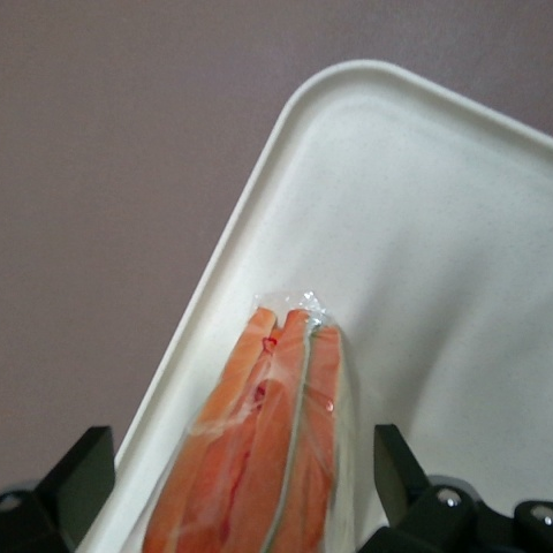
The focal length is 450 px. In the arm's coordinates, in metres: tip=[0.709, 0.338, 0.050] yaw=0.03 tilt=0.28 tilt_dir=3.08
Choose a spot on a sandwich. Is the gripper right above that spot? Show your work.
Sandwich: pixel (271, 438)
Where the gripper would land: (247, 429)
Gap right in the image ≈ 0.014 m
Gap up in the image ≈ 0.007 m (measured parallel to the ground, though from here the point appears below the landing spot)
Image right, in the arm's axes = (cos(yaw), sin(yaw)) = (cos(0.03), sin(0.03)) = (1.000, 0.030)
Image up, in the arm's axes = (-sin(yaw), cos(yaw)) = (-0.030, 1.000)
Move = gap right × image right + gap up × image up = 0.014 × (1.000, 0.030) + 0.007 × (-0.030, 1.000) = (0.014, 0.007) m
Goal = tip + move = (0.709, 0.338) + (0.014, 0.007) = (0.723, 0.345) m
Distance to move = √(0.014² + 0.007²) = 0.016 m
Lined up (within 0.02 m)? 0.016 < 0.02, so yes
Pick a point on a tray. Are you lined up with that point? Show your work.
Tray: pixel (455, 230)
Where the gripper would land: (247, 429)
Gap right in the image ≈ 0.072 m
Gap up in the image ≈ 0.068 m
Image right, in the arm's axes = (cos(yaw), sin(yaw)) = (cos(0.03), sin(0.03)) = (1.000, 0.030)
Image up, in the arm's axes = (-sin(yaw), cos(yaw)) = (-0.030, 1.000)
Move = gap right × image right + gap up × image up = 0.072 × (1.000, 0.030) + 0.068 × (-0.030, 1.000) = (0.070, 0.070) m
Goal = tip + move = (0.709, 0.338) + (0.070, 0.070) = (0.779, 0.408) m
Distance to move = √(0.070² + 0.070²) = 0.099 m
Lined up (within 0.02 m)? 0.099 ≥ 0.02, so no
